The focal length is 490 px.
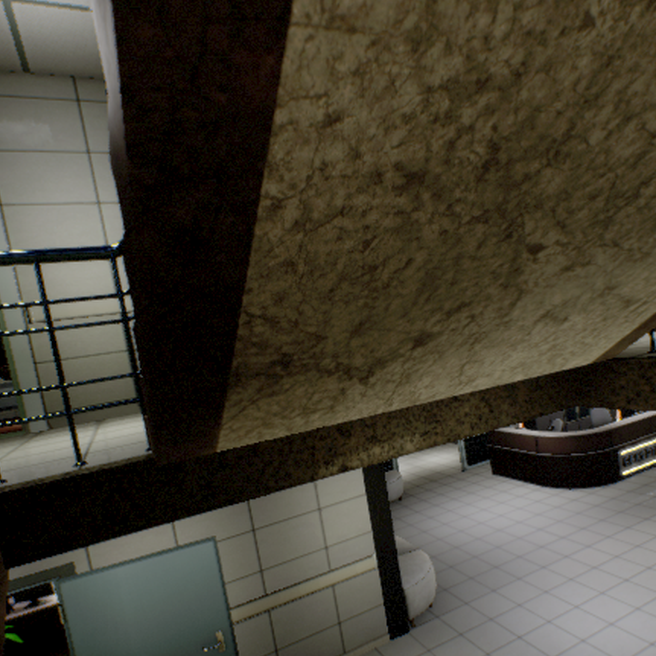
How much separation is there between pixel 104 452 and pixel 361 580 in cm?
439

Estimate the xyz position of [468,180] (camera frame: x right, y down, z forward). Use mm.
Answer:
(329, -334, 1165)

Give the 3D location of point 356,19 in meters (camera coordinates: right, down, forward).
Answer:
(0.05, -0.45, 0.79)

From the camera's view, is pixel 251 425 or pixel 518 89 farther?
pixel 251 425

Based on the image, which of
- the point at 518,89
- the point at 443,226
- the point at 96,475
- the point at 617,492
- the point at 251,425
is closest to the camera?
the point at 518,89

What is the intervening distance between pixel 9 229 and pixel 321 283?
462 cm

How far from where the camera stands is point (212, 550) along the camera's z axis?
4.92 m

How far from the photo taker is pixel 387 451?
256 centimetres

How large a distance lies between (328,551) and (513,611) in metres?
2.70

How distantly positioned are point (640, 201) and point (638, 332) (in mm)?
1482

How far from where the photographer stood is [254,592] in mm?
5241

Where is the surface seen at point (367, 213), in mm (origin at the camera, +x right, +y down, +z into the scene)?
(94, -250, 1141)

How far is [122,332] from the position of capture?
5.06m

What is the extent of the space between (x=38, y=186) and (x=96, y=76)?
4.02ft

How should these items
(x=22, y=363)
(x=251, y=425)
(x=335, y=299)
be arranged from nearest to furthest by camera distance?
(x=335, y=299) < (x=251, y=425) < (x=22, y=363)

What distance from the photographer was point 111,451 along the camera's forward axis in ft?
8.30

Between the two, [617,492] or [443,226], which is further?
[617,492]

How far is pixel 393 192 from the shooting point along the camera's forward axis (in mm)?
1113

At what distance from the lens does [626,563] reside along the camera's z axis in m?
6.59

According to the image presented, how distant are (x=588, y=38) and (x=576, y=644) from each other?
636 centimetres

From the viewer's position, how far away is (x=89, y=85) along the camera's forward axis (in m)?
5.23

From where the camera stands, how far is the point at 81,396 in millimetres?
4849
